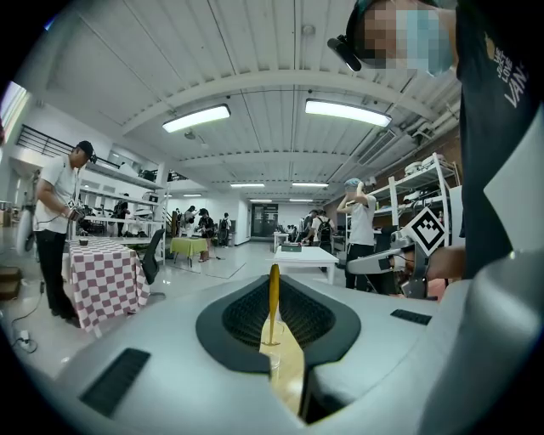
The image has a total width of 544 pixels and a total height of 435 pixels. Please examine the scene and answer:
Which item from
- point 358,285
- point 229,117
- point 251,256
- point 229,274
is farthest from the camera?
point 251,256

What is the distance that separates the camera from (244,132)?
2396 millimetres

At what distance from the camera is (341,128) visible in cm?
211.4

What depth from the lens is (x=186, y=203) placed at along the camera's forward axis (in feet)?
17.406

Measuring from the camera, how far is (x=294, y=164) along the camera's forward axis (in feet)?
12.698

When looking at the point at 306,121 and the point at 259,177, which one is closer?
the point at 306,121

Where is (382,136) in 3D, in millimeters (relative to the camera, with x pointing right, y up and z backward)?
(2096, 1517, -1762)

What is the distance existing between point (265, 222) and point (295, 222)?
1339mm

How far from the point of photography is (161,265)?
2479 millimetres

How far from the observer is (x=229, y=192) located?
216.21 inches

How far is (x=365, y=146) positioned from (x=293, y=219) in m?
3.921

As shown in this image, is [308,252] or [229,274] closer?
[308,252]

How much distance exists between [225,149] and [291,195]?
3286 millimetres

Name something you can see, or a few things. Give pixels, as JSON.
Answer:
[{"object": "spoon", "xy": [274, 297]}]

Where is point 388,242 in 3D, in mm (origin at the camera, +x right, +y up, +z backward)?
(2046, -472, -1768)

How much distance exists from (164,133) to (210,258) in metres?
3.637

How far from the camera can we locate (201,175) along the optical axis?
4.629 meters

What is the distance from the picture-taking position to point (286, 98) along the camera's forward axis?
159.0 cm
